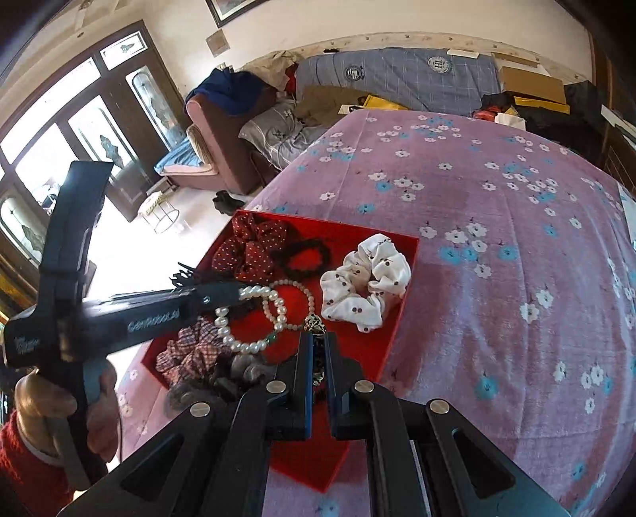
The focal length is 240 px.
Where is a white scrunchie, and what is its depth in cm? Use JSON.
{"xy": [376, 259], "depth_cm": 20.5}
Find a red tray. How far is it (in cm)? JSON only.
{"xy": [312, 462], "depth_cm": 15.6}
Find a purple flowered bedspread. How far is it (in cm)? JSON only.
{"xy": [517, 323], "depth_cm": 17.1}
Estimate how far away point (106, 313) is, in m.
0.077
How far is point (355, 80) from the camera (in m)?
1.197
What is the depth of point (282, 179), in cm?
39.3
